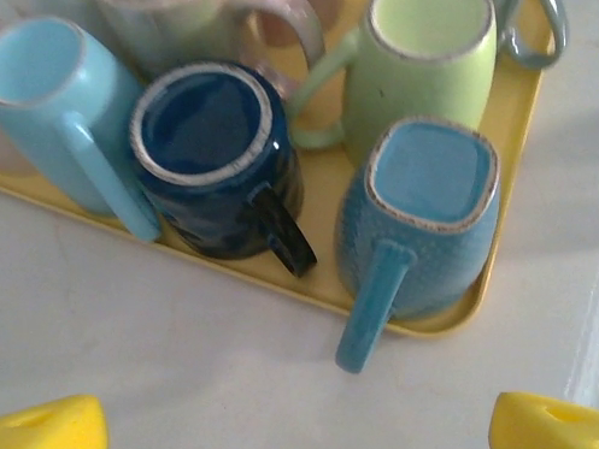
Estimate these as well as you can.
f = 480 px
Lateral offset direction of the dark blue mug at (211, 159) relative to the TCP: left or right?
That's left.
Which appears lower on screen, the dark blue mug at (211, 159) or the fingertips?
The fingertips are lower in the 2D image.
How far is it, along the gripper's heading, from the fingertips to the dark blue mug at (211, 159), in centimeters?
14.9 cm in the pointing direction.
